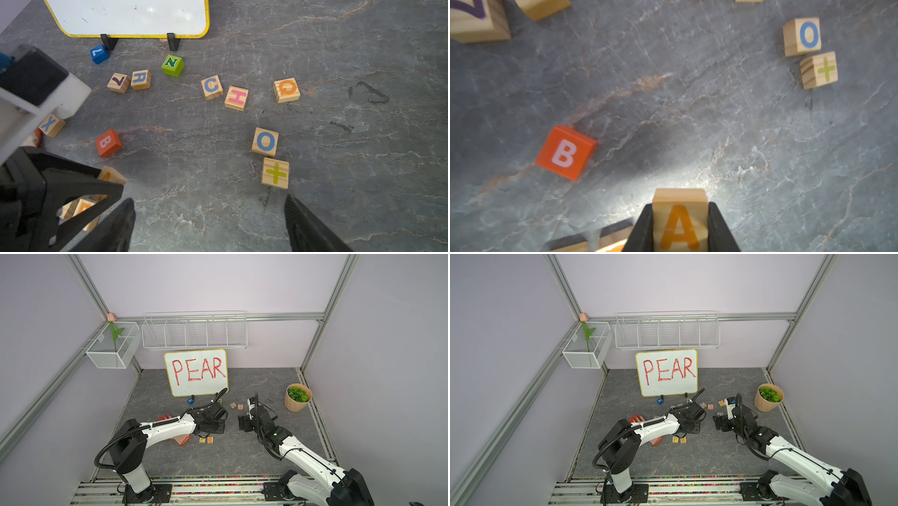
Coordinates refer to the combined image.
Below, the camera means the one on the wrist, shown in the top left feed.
What's the along-axis gap between the gripper tips and the purple-marked block near (119,83)?
A) 2 cm
B) 5 cm
C) 11 cm
D) 24 cm
D
How far left or right should I steer the arm to line up with the purple-marked block near (119,83)?
A) 17 cm right
B) 17 cm left
B
